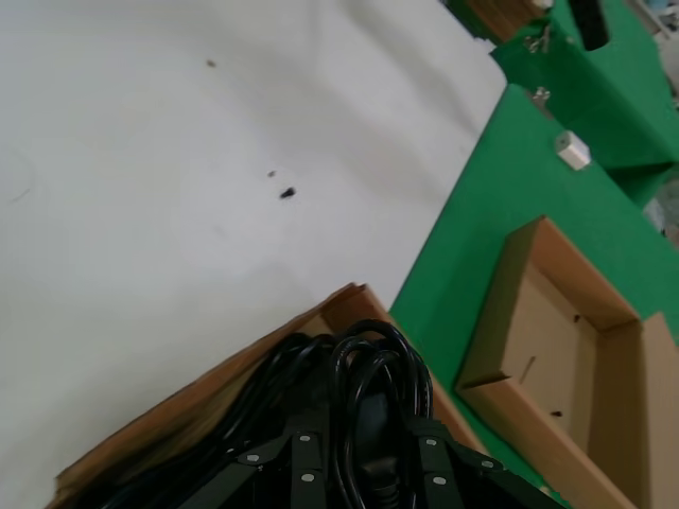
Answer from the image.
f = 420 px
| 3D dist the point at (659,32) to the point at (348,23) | 4358 mm |
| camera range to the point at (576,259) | 458 mm |
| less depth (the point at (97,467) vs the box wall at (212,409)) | the point at (97,467) |
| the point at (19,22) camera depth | 276 mm |
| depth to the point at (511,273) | 420 mm |
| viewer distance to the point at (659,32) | 3520 mm |
